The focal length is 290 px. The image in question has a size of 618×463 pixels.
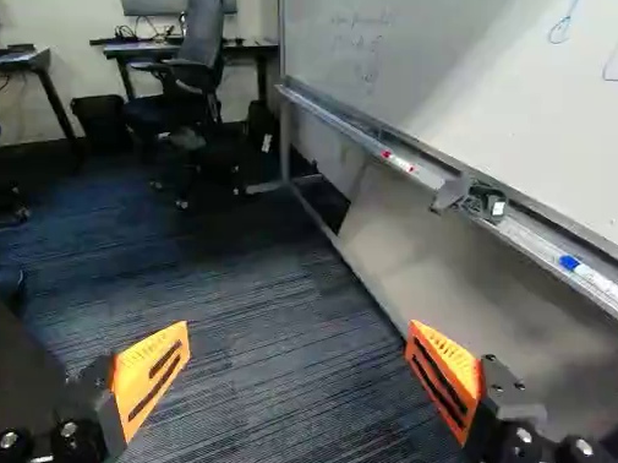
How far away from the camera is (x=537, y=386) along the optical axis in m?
0.728

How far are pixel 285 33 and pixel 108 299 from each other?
1.517 meters

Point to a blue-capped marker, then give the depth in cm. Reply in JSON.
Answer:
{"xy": [590, 272], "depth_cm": 49.4}

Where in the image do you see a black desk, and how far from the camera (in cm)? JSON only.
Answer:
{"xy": [251, 49], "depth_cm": 234.1}

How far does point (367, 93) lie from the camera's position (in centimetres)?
101.7

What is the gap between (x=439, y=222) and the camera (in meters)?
0.974

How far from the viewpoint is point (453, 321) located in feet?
3.149

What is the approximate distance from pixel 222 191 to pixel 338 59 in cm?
120.2

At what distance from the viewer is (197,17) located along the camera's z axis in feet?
5.504

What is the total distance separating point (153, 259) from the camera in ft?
4.767

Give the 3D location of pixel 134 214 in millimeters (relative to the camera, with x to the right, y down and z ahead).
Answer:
(-1093, -104, 1772)

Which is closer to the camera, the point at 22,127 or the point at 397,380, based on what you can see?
the point at 397,380

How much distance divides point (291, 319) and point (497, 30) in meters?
1.046

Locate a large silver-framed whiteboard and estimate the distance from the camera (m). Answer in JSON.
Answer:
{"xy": [464, 55], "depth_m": 0.680}

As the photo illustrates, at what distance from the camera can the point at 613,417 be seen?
1.915 feet

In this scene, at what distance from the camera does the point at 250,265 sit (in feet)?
4.770

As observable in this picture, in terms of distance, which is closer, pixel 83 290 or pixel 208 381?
pixel 208 381

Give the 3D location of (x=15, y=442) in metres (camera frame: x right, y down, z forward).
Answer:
(-0.102, 0.073, 0.085)

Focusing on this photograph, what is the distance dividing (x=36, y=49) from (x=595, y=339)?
10.984 ft

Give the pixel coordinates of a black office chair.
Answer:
(198, 61)

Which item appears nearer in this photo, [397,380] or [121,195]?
[397,380]
